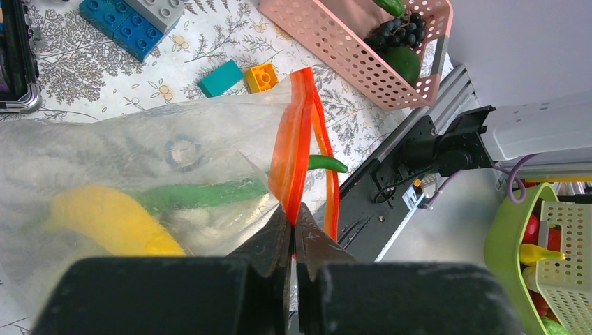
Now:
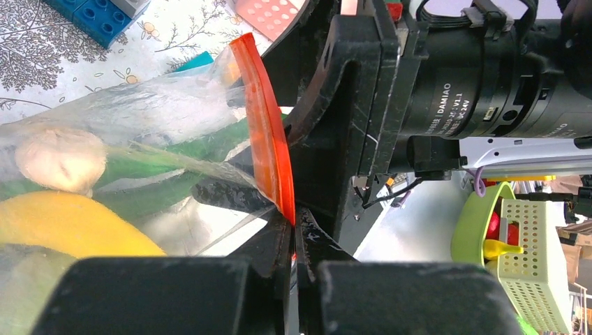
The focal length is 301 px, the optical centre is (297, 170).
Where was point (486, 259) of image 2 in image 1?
[524, 264]
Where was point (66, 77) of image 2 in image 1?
[108, 89]
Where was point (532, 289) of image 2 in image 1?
[576, 299]
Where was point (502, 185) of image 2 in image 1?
[542, 186]
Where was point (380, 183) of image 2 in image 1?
[406, 185]
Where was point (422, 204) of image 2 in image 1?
[453, 206]
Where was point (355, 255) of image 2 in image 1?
[380, 257]
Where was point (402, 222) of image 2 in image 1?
[430, 224]
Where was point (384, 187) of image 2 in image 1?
[410, 188]
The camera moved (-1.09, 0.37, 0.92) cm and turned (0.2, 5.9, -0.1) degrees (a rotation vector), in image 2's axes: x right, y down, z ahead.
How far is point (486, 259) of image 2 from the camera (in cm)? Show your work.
Match in image 1: (524, 264)
Lens distortion: small
Without the rotation = (524, 264) rotated by (-0.2, -5.9, 0.1) degrees = (479, 259)
Shift in x = 479 − 486 = -7 px, too small to triangulate
Estimated depth ≈ 67.2 cm
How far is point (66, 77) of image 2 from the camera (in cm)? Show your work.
Match in image 1: (108, 89)
Lens distortion: small
Without the rotation = (108, 89) rotated by (-0.2, -5.9, 0.1) degrees = (62, 84)
Shift in y = 84 − 77 = 7 px, too small to triangulate
Estimated depth ≈ 25.9 cm
